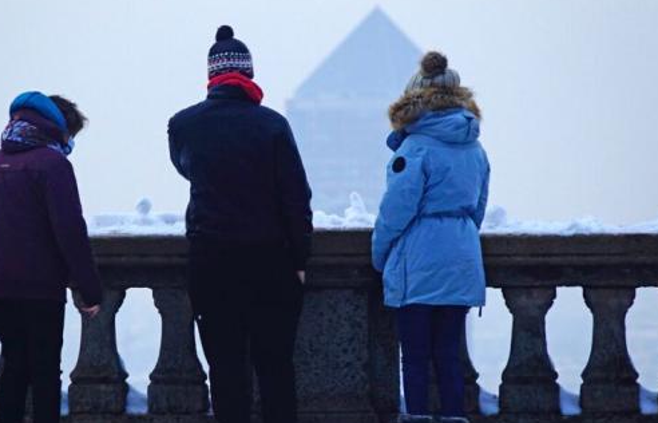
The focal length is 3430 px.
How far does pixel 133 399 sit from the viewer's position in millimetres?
15558

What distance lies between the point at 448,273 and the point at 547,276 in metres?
0.84

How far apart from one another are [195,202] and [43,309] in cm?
79

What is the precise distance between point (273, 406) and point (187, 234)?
0.82 metres

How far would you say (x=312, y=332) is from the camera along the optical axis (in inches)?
606

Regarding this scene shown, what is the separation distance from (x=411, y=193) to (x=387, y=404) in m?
1.32

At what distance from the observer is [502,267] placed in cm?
1533

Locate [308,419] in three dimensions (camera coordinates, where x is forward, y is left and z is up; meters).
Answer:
(15.34, 0.09, -0.93)

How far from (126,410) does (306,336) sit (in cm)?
88

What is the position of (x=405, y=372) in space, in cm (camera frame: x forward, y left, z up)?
(1475, -33, -69)

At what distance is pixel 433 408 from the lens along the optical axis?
15.6 metres

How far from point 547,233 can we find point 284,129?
55.6 inches

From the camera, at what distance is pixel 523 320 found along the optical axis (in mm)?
15409

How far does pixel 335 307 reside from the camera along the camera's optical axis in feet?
50.3

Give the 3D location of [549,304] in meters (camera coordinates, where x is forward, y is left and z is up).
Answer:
(15.40, -0.99, -0.42)

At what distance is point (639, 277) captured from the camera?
50.0 feet

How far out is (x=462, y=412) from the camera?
14.7 meters

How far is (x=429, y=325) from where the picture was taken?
1479 centimetres
